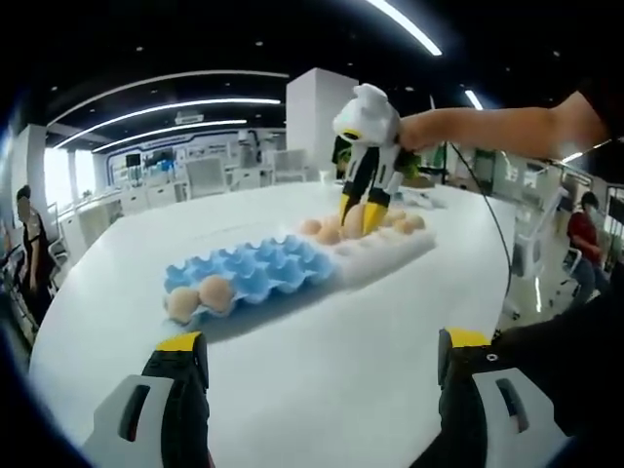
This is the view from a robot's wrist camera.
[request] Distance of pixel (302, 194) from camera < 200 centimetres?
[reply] yep
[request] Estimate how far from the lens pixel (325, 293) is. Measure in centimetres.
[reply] Around 27.7 centimetres.
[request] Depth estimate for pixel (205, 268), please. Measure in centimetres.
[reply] Depth: 27.1 centimetres.
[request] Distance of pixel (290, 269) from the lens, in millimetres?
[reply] I'd estimate 284 millimetres.
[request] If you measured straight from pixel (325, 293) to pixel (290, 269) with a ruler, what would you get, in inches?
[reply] The distance is about 2.3 inches.
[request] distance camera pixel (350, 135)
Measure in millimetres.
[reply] Estimated at 244 millimetres.
